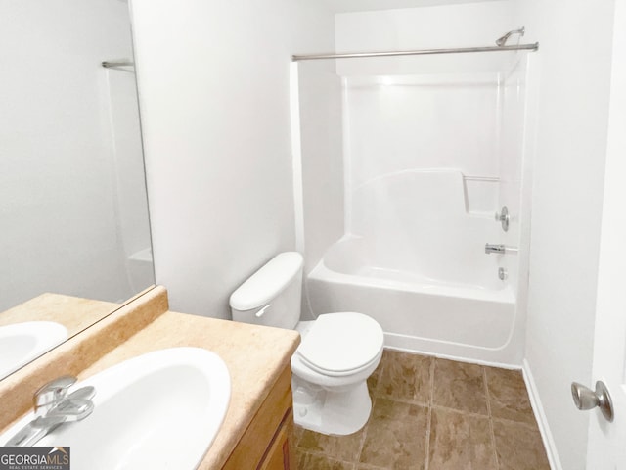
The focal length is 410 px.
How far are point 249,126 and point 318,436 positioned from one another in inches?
58.2

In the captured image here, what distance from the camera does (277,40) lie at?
2109 mm

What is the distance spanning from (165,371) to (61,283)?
1.09 ft

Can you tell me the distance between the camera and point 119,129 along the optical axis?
115cm

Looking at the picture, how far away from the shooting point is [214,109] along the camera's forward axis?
1.60 meters

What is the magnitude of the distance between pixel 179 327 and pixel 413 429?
1290mm

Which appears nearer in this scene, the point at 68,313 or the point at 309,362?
the point at 68,313

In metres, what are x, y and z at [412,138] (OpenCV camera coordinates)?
(0.76, -0.74, 3.13)

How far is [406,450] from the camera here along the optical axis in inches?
71.4

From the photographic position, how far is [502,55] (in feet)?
9.29

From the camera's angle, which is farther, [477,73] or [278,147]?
[477,73]

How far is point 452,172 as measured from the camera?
3.06 metres

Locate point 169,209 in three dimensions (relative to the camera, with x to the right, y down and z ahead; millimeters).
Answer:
(-483, -87, 1380)

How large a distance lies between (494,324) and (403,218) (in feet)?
3.81

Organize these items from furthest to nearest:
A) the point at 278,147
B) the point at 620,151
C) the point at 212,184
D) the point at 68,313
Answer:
the point at 278,147
the point at 212,184
the point at 68,313
the point at 620,151

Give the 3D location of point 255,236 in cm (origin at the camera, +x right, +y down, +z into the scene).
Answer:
(-28, 1, 199)

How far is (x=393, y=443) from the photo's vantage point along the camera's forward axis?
1856 mm

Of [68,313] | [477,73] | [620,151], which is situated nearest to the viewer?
[620,151]

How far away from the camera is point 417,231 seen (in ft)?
10.6

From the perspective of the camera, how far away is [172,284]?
1.42 meters

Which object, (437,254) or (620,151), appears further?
(437,254)

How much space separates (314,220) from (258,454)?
1.79m

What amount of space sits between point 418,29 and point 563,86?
1.68 meters
